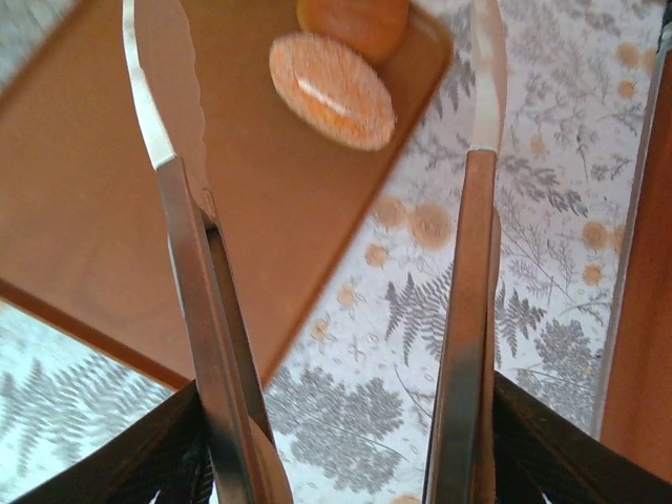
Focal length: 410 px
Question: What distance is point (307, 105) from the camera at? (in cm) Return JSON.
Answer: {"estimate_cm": 30.3}

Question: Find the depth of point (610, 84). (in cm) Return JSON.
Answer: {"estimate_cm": 41.9}

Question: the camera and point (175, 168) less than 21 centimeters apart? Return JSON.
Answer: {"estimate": true}

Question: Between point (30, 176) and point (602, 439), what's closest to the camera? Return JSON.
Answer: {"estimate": "point (30, 176)"}

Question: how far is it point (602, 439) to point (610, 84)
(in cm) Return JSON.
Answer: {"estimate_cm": 35.3}

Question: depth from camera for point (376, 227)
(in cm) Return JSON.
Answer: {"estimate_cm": 34.7}

